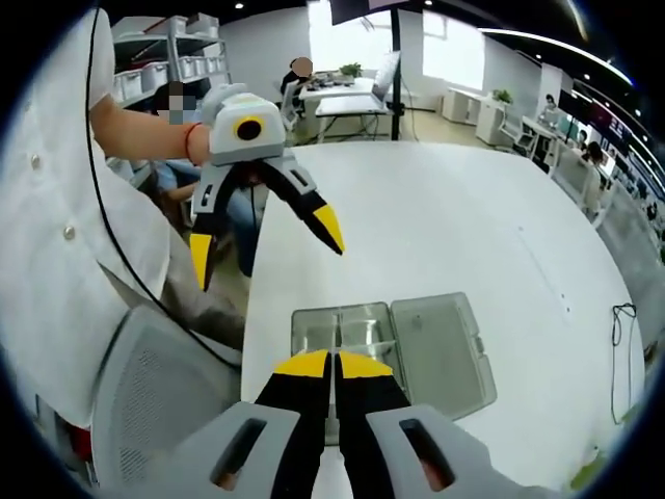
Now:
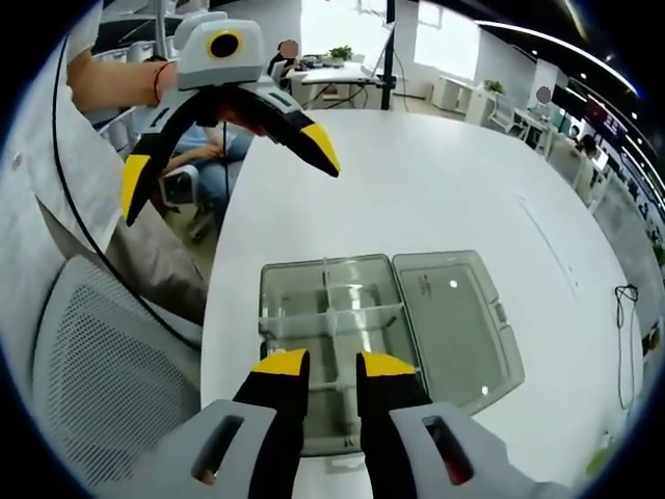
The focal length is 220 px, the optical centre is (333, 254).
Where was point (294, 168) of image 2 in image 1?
hidden
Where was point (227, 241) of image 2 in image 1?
[258, 283]
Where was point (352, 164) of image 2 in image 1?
[360, 210]
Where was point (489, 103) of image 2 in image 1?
[498, 113]
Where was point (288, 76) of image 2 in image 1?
[301, 96]
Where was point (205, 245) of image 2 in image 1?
[228, 263]
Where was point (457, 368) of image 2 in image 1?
[438, 388]
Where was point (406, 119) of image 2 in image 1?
[414, 151]
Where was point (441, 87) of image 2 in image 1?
[450, 99]
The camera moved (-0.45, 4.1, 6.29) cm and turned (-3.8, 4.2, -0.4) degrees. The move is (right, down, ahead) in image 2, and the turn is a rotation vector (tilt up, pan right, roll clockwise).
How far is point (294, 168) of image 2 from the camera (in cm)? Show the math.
In image 1: hidden, so can't triangulate
Depth ≈ 37.1 cm
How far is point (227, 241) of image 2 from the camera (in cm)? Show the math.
In image 1: (258, 283)
Lens distortion: too large to triangulate
Depth ≈ 26.8 cm
